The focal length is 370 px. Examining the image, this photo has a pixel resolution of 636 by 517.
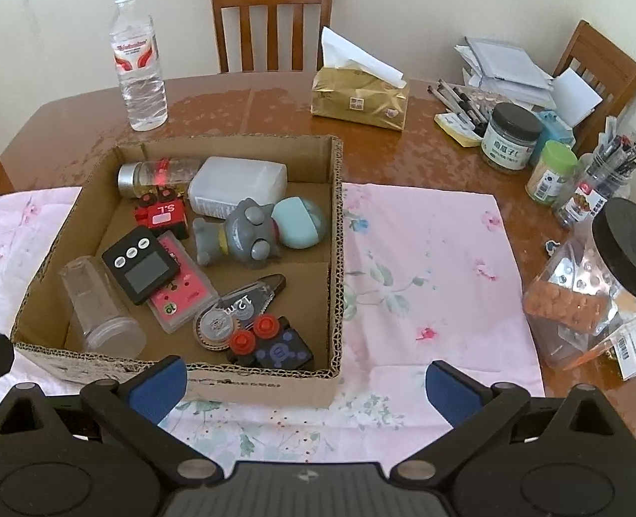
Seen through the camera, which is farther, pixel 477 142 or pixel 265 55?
pixel 265 55

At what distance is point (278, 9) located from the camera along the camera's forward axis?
982 mm

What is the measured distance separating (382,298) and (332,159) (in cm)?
15.1

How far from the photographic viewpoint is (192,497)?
4.5cm

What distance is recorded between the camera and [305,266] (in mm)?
326

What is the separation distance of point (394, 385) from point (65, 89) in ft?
5.231

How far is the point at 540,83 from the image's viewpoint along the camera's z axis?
90.1cm

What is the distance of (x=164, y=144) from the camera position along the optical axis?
1.177ft

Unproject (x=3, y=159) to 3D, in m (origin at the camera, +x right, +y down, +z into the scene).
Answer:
(-0.561, -0.188, 0.470)

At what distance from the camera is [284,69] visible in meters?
1.141

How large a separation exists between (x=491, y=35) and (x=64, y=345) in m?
1.469

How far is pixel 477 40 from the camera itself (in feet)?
3.489

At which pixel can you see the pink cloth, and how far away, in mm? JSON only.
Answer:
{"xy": [425, 272], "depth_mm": 351}

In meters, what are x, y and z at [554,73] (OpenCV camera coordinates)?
(0.893, -0.704, 1.062)

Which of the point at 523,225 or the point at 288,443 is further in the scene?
the point at 523,225

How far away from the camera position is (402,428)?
262mm

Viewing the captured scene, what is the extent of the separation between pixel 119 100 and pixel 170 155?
1.048ft

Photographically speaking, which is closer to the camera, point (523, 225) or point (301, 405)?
point (301, 405)
